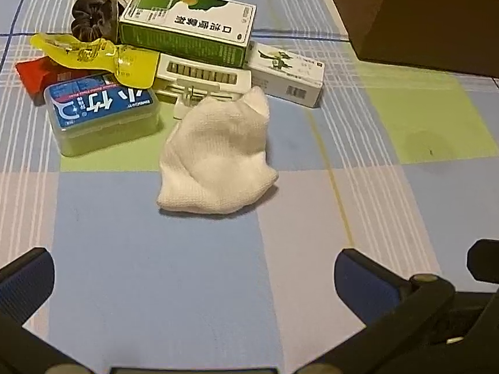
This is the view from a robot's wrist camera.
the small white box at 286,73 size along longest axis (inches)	2.8
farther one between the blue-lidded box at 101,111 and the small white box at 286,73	small white box
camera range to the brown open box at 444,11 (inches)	15.1
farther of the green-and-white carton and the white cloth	green-and-white carton
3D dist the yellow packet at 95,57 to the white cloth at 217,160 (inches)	5.4
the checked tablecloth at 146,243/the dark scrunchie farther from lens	dark scrunchie
